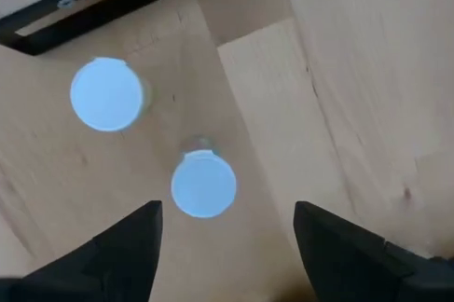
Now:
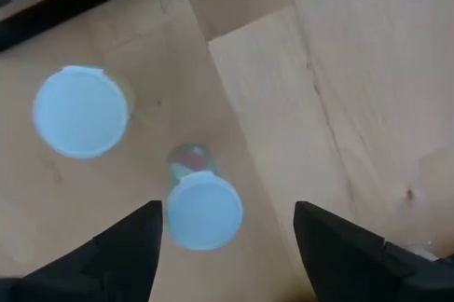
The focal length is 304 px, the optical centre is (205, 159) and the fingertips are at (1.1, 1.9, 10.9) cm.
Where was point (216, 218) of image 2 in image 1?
[215, 190]
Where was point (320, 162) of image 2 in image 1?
[318, 160]
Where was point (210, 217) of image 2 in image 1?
[208, 189]
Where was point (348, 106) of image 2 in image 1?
[345, 108]
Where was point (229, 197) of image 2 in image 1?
[226, 173]
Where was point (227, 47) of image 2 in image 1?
[233, 52]
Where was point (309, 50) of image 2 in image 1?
[307, 55]
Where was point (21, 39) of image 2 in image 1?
[63, 41]
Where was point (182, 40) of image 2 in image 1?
[194, 45]
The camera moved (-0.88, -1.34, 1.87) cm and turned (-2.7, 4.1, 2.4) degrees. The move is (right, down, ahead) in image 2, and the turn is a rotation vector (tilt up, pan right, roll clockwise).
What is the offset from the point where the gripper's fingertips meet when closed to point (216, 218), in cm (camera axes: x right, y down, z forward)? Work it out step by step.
Match in image 1: (215, 190)
Lens distortion: small
Without the rotation = (215, 190) rotated by (2.7, -4.1, -2.4) degrees = (194, 176)
Shift in y = 176 - 218 = -42 px
Pixels from centre = 176 - 159 = 17 px
Depth = (focal length * move down - pixels from centre * move ahead) / shift = (304 * (-1.34) - 17 * 1.87) / (-42) = (-407.36 - 31.79) / (-42) = -439.15 / (-42) = 10.5 cm
Right of the camera = (x - centre x) * depth / focal length = (216 - 205) * 10.5 / 304 = 0.4 cm
Down from the camera = (y - centre y) * depth / focal length = (218 - 159) * 10.5 / 304 = 2.0 cm
From the fingertips = (right, down, depth) - fingertips = (0.4, 2.0, 10.5) - (1.1, 1.9, 10.9) = (-0.7, 0.1, -0.4) cm
Between the fingers? yes
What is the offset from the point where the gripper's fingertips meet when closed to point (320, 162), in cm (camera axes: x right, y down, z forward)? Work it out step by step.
Match in image 1: (318, 160)
Lens distortion: small
Without the rotation = (318, 160) rotated by (2.7, -4.1, -2.4) degrees = (294, 142)
Shift in x = 294 - 320 = -26 px
Pixels from centre = 294 - 205 = 89 px
Depth = (focal length * move right - pixels from centre * move ahead) / shift = (304 * (-0.88) - 89 * 1.87) / (-26) = (-267.52 - 166.43) / (-26) = -433.95 / (-26) = 16.7 cm
Right of the camera = (x - centre x) * depth / focal length = (320 - 205) * 16.7 / 304 = 6.3 cm
Down from the camera = (y - centre y) * depth / focal length = (162 - 159) * 16.7 / 304 = 0.2 cm
From the fingertips = (right, down, depth) - fingertips = (6.3, 0.2, 16.7) - (1.1, 1.9, 10.9) = (5.2, -1.7, 5.8) cm
Between the fingers? no
